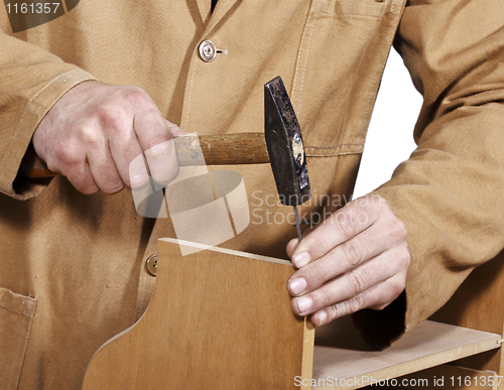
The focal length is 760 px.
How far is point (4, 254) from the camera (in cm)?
84.4
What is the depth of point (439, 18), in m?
0.941
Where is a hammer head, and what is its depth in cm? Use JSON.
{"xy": [285, 145], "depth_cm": 62.9}
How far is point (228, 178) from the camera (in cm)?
90.5
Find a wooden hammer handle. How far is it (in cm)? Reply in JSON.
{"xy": [186, 153], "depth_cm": 70.9}
